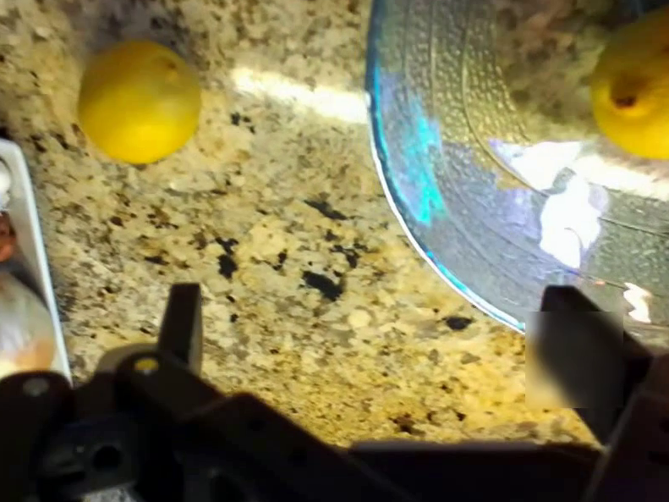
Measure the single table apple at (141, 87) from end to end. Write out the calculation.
Physical span ≈ 5.8 cm
Edges: (129, 164), (149, 41)
Apparent span = √((149 - 129)² + (164 - 41)²) = 125 px
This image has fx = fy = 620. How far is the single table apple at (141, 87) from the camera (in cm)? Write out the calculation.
Depth = focal length · physical span / apparent span = 620 · 5.8 / 125 = 28.8 cm
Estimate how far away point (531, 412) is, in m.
0.473
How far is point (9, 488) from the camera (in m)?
0.084
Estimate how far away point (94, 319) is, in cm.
48.8
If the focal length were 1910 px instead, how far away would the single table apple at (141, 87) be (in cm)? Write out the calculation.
Depth = focal length · physical span / apparent span = 1910 · 5.8 / 125 = 88.6 cm
